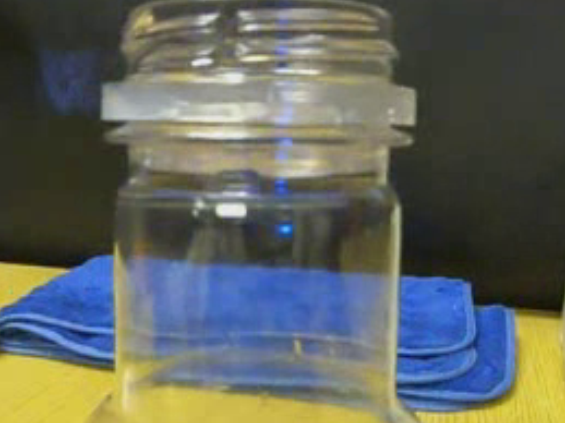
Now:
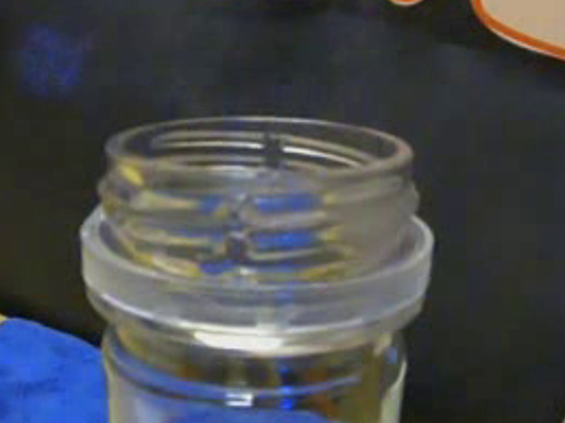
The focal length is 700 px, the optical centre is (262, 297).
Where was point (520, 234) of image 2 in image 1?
[494, 89]
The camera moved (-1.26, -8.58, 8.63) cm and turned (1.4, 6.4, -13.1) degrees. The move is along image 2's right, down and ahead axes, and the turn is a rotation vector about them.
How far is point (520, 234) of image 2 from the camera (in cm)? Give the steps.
In image 1: (494, 89)
Lens distortion: too large to triangulate
Estimated depth: about 44.9 cm
